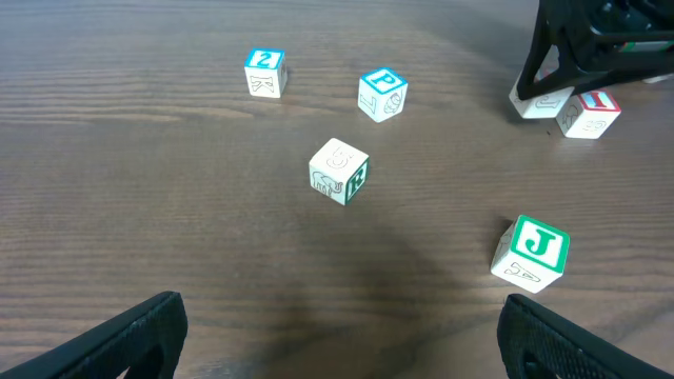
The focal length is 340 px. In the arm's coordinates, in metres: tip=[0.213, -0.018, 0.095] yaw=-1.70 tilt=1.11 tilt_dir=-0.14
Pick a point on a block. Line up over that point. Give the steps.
Block: pixel (539, 103)
Spot straight below the gripper: (331, 376)
Gap right in the image: about 0.158 m
Gap up in the image: about 0.183 m
Image right, in the arm's axes = (cos(yaw), sin(yaw)) = (cos(-1.70), sin(-1.70)) = (-0.129, -0.992)
Image up, in the arm's axes = (-sin(yaw), cos(yaw)) = (0.992, -0.129)
Move = gap right * image right + gap up * image up = 0.158 * (-0.129, -0.992) + 0.183 * (0.992, -0.129) = (0.161, -0.180) m
Goal = tip + move = (0.213, -0.018) + (0.161, -0.180) = (0.374, -0.198) m
Length of the move = sqrt(0.161^2 + (-0.180)^2) = 0.241 m
Lined up to begin with (within 0.02 m)? 0.241 >= 0.02, so no
